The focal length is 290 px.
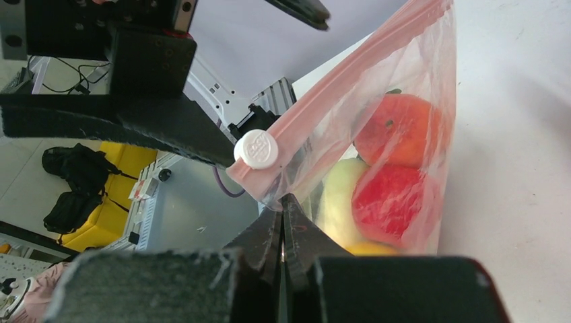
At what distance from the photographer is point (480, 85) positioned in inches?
17.40

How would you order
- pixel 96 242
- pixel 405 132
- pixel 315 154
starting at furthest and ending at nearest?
pixel 96 242
pixel 405 132
pixel 315 154

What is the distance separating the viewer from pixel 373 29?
72.3 centimetres

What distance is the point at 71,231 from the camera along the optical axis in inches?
84.78

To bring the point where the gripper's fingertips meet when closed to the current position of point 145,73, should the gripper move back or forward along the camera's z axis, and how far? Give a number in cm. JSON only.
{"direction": "forward", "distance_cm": 2.7}

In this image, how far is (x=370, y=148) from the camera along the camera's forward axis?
25.1 centimetres

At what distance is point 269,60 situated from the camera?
766 mm

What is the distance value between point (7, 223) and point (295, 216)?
2.726 metres

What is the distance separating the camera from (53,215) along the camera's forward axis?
215.4 cm

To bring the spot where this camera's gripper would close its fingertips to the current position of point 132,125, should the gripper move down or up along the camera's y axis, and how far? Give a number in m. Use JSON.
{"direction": "up", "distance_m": 0.039}

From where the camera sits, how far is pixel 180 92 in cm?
20.3

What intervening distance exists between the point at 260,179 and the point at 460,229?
32.4 centimetres

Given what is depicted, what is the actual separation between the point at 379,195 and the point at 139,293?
231 mm

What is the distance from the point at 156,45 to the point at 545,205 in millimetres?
404

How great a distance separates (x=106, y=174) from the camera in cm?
234.6

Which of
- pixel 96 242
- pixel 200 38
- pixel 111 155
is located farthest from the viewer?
pixel 111 155

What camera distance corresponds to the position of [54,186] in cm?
229.2

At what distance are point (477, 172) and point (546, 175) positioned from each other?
2.64 inches

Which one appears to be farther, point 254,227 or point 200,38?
point 200,38

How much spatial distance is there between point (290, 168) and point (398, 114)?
15.1 centimetres

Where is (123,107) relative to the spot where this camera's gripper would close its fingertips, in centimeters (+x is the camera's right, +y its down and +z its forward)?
(-9.1, -5.0, 1.5)

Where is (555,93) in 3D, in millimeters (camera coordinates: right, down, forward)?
(351, -92, 375)

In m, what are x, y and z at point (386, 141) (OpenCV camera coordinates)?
(0.085, -0.019, 0.246)

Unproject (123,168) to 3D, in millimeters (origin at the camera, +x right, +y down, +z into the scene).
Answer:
(-1422, 38, 2533)

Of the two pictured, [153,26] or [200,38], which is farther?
[200,38]

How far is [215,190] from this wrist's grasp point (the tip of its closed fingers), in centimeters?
55.7

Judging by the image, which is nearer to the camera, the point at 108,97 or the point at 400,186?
the point at 108,97
